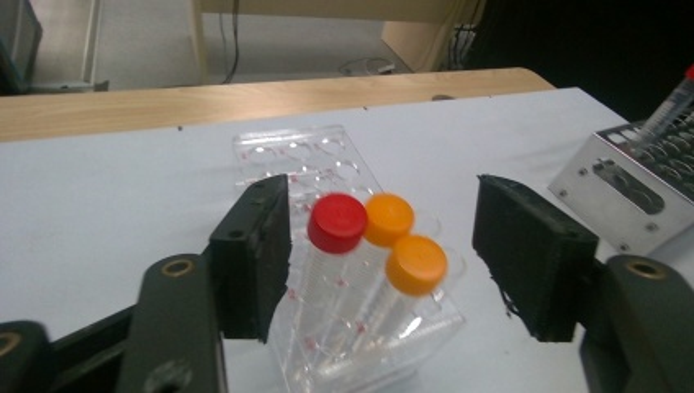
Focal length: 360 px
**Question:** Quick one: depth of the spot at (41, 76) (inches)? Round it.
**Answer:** Somewhere near 55 in.

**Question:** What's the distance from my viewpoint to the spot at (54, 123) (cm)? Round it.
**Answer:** Its depth is about 33 cm.

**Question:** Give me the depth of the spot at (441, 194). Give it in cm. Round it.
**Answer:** Estimated at 34 cm.

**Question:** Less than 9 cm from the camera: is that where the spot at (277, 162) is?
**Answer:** No

